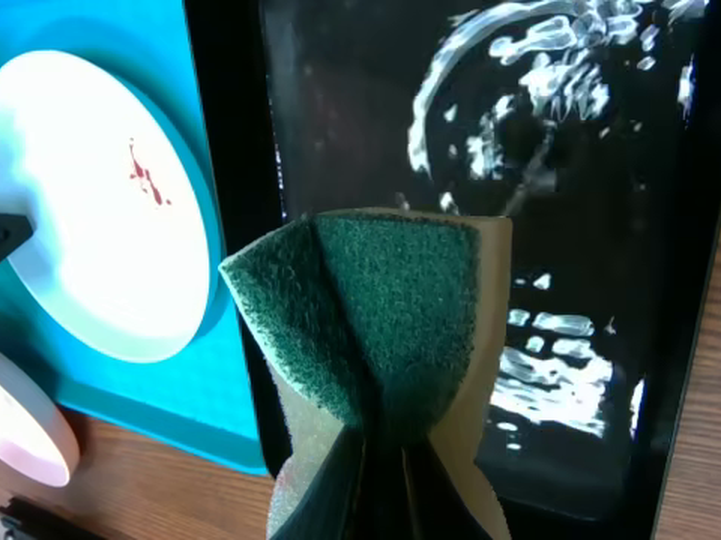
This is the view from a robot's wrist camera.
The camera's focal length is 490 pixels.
Does the plate seen at column 95, row 210 sit beyond the 20 in mark from the camera? True or false?
false
I'm trying to tell which is farther from the camera, the teal tray seen at column 224, row 393 or the sponge seen at column 386, row 314.
the teal tray
How far into the scene is point column 78, row 120, counting from the camera?
approximately 11.5 in
